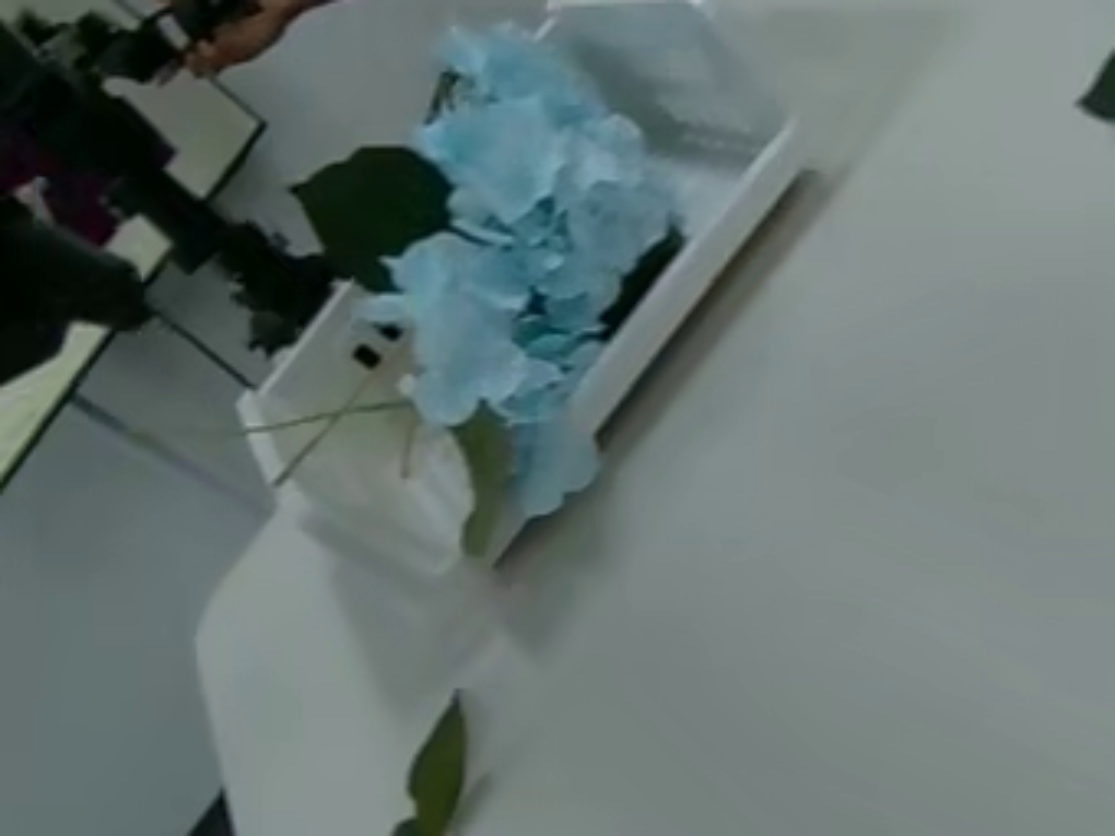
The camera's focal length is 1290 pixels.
Query: Is the large leaf at (359, 211) small enough across to fit a 100 millimetres opening? (yes/no)
Result: Yes.
